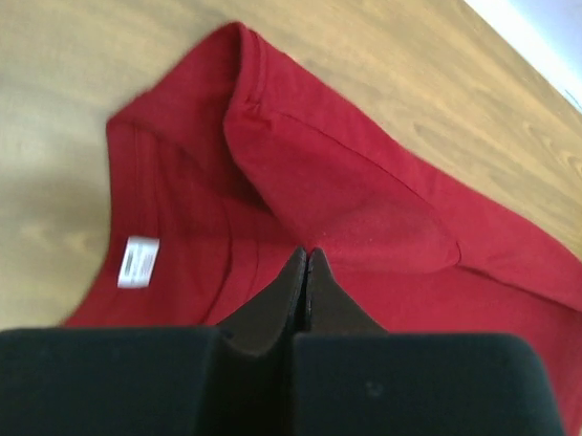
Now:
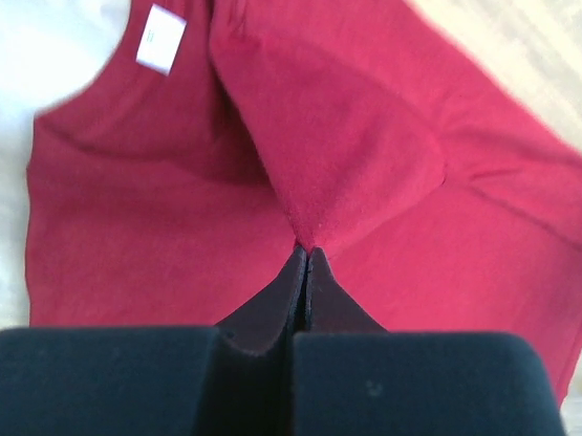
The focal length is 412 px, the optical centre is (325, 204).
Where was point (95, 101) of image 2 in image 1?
[83, 323]
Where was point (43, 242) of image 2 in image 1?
out of view
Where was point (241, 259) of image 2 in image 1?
hidden
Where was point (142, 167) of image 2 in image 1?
hidden
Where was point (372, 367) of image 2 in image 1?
on the gripper
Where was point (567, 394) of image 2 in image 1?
out of view
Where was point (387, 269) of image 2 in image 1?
hidden
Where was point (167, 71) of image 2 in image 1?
[146, 282]
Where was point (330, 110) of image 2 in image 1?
hidden
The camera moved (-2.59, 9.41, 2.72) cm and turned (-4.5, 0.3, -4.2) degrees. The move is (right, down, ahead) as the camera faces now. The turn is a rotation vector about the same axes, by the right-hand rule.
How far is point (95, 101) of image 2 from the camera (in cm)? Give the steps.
Match in image 1: (83, 323)
Lens distortion: small
With the camera's turn undone = (83, 323) rotated by (4.5, -0.3, 4.2) degrees = (78, 271)
Disparity in y = 271 - 101 = 170 px
Pixels from centre = 271 - 204 = 67 px
Depth = (focal length * move down - pixels from centre * move ahead) / disparity = (412 * 9.41 - 67 * 2.72) / 170 = (3876.92 - 182.24) / 170 = 3694.68 / 170 = 21.7 cm
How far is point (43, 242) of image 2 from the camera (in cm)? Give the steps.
Match in image 1: out of view, so can't triangulate
Depth by eye: about 21.1 cm
